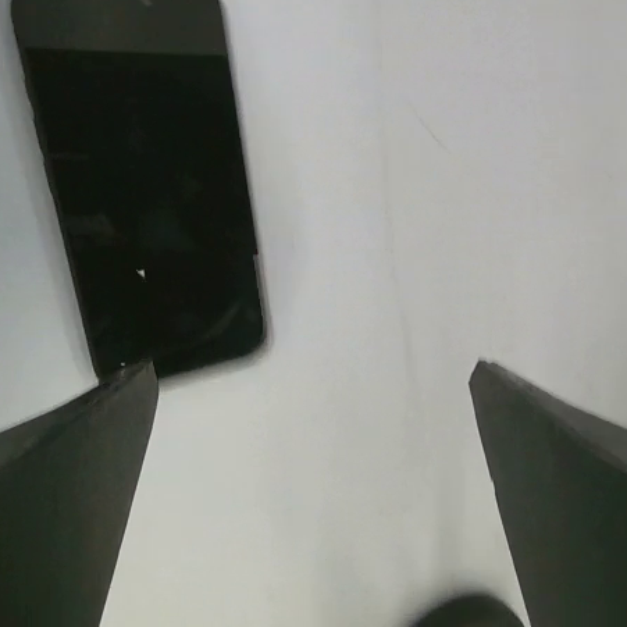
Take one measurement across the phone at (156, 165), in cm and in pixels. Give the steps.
Actual span ~ 7.2 cm
Edge pixels: (50, 187), (242, 148)
Apparent span = sqrt((242 - 50)**2 + (187 - 148)**2) = 196 px
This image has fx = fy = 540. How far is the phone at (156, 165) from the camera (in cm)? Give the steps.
Depth = focal length * actual span / apparent span = 540 * 7.2 / 196 = 19.8 cm
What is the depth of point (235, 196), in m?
0.218
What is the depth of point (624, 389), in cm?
36.3
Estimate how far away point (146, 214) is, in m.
0.204
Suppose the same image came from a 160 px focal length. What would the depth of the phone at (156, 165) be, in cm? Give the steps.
Depth = focal length * actual span / apparent span = 160 * 7.2 / 196 = 5.9 cm
